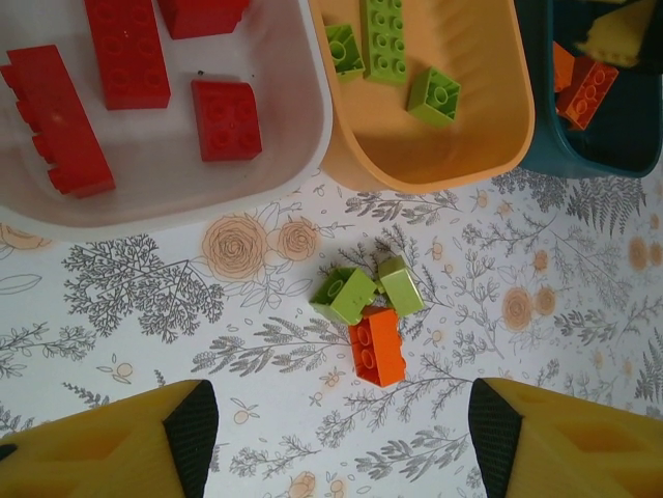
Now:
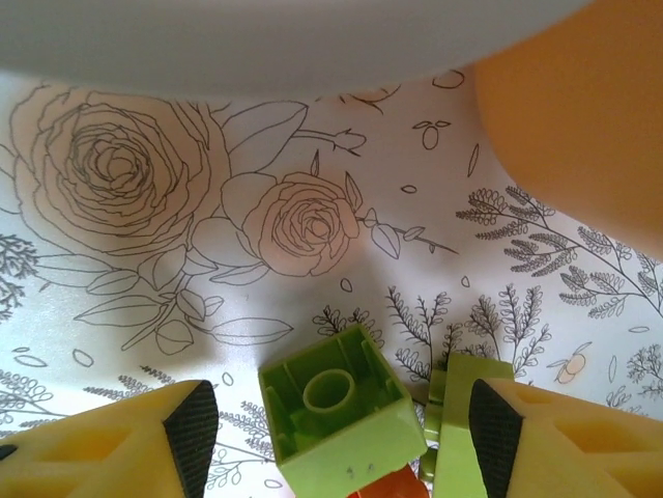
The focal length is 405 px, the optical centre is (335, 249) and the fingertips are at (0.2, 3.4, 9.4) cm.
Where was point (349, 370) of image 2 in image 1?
[339, 281]
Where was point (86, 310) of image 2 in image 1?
[243, 302]
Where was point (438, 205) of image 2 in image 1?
[337, 212]
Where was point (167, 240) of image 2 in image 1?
[257, 265]
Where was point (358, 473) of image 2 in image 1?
[358, 302]
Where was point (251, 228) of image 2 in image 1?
[280, 249]
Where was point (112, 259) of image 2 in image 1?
[244, 279]
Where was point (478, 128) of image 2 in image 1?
[334, 181]
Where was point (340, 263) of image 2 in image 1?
[315, 247]
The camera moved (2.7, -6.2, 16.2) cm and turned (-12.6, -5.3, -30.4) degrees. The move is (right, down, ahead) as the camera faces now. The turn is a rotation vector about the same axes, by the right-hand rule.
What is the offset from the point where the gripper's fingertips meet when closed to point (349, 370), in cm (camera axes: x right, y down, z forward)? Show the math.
In image 1: (339, 281)
Lens distortion: small
Without the rotation = (339, 281) rotated by (12.6, 5.3, 30.4) degrees = (382, 203)
Parallax in y = 203 - 370 = -167 px
Pixels from centre = 203 - 249 = -46 px
Depth = (focal length * move down - pixels from centre * move ahead) / parallax = (405 * (-6.2) - (-46) * 16.2) / (-167) = (-2511 - (-745.2)) / (-167) = -1765.8 / (-167) = 10.6 cm
Right of the camera = (x - centre x) * depth / focal length = (349 - 335) * 10.6 / 405 = 0.4 cm
Down from the camera = (y - centre y) * depth / focal length = (370 - 249) * 10.6 / 405 = 3.2 cm
From the fingertips = (right, down, depth) - fingertips = (0.4, 3.2, 10.6) - (0.2, 3.4, 9.4) = (0.2, -0.2, 1.2) cm
Would closing now pinch that exact spot? maybe
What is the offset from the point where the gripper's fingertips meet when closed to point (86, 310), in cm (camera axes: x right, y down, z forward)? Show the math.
In image 1: (243, 302)
Lens distortion: small
Without the rotation = (243, 302) rotated by (12.6, 5.3, 30.4) degrees = (289, 173)
Parallax in x = 289 - 86 = 203 px
Pixels from centre = 289 - 335 = -46 px
Depth = (focal length * move right - pixels from centre * move ahead) / parallax = (405 * 2.7 - (-46) * 16.2) / 203 = (1093.5 - (-745.2)) / 203 = 1838.7 / 203 = 9.1 cm
Right of the camera = (x - centre x) * depth / focal length = (86 - 335) * 9.1 / 405 = -5.6 cm
Down from the camera = (y - centre y) * depth / focal length = (310 - 249) * 9.1 / 405 = 1.4 cm
From the fingertips = (right, down, depth) - fingertips = (-5.6, 1.4, 9.1) - (0.2, 3.4, 9.4) = (-5.8, -2.0, -0.3) cm
Would closing now pinch that exact spot? no
